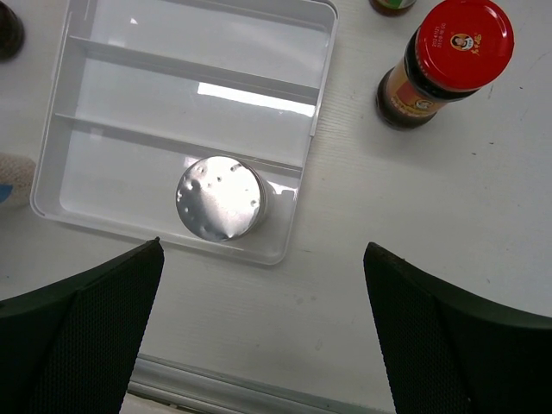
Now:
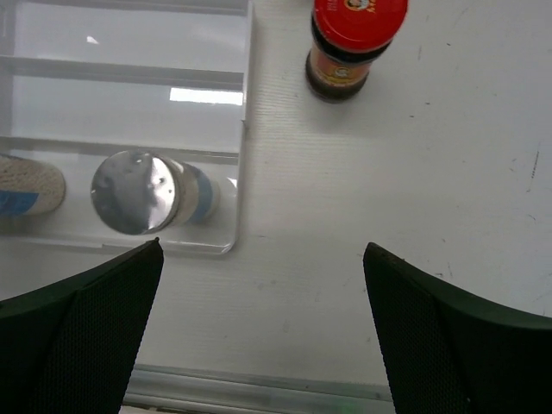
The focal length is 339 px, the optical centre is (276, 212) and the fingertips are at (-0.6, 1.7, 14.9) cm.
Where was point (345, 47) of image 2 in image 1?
[441, 83]
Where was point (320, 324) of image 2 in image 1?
[352, 346]
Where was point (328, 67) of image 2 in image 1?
[410, 97]
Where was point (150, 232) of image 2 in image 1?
[228, 240]
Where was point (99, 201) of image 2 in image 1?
[181, 203]
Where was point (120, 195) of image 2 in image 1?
[205, 200]
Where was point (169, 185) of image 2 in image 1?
[253, 196]
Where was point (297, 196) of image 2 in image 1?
[350, 216]
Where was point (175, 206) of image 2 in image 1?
[256, 217]
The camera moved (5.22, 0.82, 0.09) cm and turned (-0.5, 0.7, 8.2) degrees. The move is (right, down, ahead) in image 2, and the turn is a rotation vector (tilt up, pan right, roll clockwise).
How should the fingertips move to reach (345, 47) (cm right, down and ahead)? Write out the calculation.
Match in image 1: (441, 83)
Lens distortion: small
Without the rotation = (441, 83) rotated by (0.5, -0.7, -8.2) degrees = (416, 58)
Shift in x = 416 - 345 = 71 px
Pixels from centre = 416 - 276 = 140 px
Depth = (focal length * move right - pixels from centre * move ahead) / shift = (339 * 5.22 - 140 * 0.09) / 71 = (1769.58 - 12.6) / 71 = 1756.98 / 71 = 24.7 cm
Right of the camera = (x - centre x) * depth / focal length = (345 - 276) * 24.7 / 339 = 5.0 cm
Down from the camera = (y - centre y) * depth / focal length = (47 - 212) * 24.7 / 339 = -12.0 cm
From the fingertips = (right, down, depth) - fingertips = (5.0, -12.0, 24.7) - (-0.6, 1.7, 14.9) = (5.6, -13.7, 9.8) cm
Between the fingers? no
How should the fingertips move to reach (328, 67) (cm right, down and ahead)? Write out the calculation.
Match in image 1: (410, 97)
Lens distortion: small
Without the rotation = (410, 97) rotated by (0.5, -0.7, -8.2) degrees = (388, 77)
Shift in x = 388 - 328 = 60 px
Pixels from centre = 388 - 276 = 112 px
Depth = (focal length * move right - pixels from centre * move ahead) / shift = (339 * 5.22 - 112 * 0.09) / 60 = (1769.58 - 10.08) / 60 = 1759.5 / 60 = 29.3 cm
Right of the camera = (x - centre x) * depth / focal length = (328 - 276) * 29.3 / 339 = 4.5 cm
Down from the camera = (y - centre y) * depth / focal length = (67 - 212) * 29.3 / 339 = -12.5 cm
From the fingertips = (right, down, depth) - fingertips = (4.5, -12.5, 29.3) - (-0.6, 1.7, 14.9) = (5.1, -14.2, 14.4) cm
Between the fingers? no
